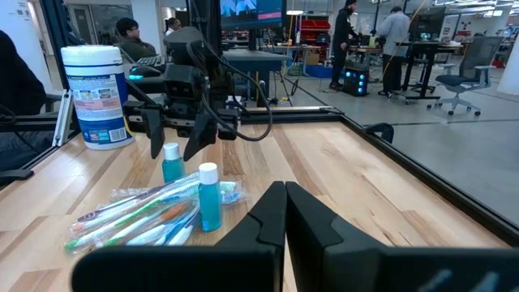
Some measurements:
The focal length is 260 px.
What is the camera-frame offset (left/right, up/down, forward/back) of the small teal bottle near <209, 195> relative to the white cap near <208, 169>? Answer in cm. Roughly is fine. 0 cm to the right, 3 cm down, 1 cm forward
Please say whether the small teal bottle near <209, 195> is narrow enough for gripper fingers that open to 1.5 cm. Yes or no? no
